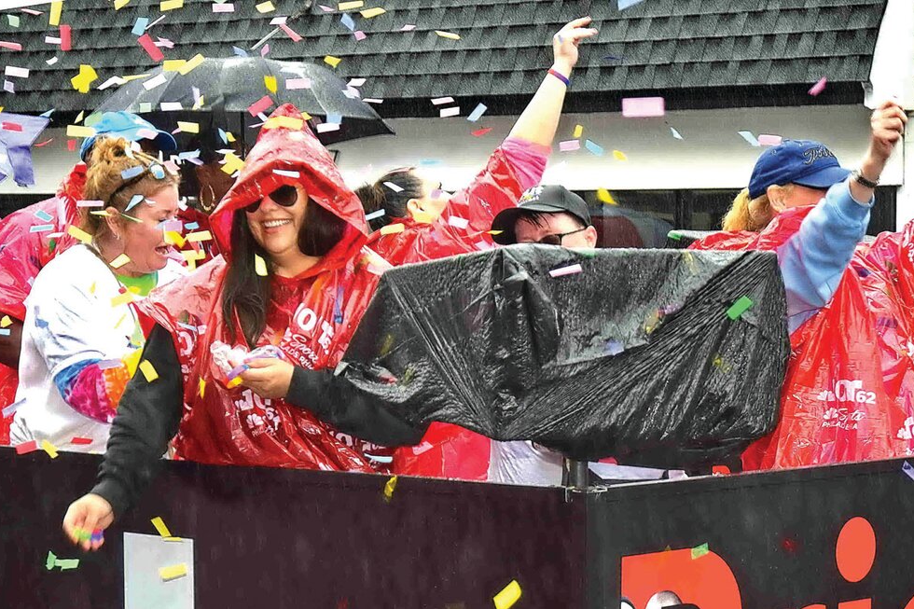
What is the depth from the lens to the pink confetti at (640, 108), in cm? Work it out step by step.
Opposite edges: (621, 108), (664, 106)
Physical size across the line of sight ≈ 26.8 cm
Size in the image = √((664 - 621)² + (108 - 106)²) = 43 px
Focal length ≈ 1860 px
Depth = focal length · physical size / size in the image = 1860 · 26.8 / 43 = 1159.3 cm
